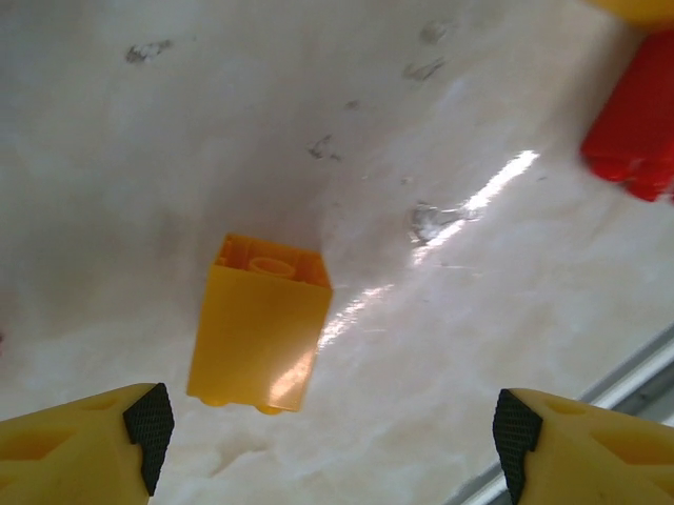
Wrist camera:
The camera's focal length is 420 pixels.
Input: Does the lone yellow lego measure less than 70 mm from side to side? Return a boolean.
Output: True
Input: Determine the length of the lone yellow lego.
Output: 48 mm.
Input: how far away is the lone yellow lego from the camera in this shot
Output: 106 mm.
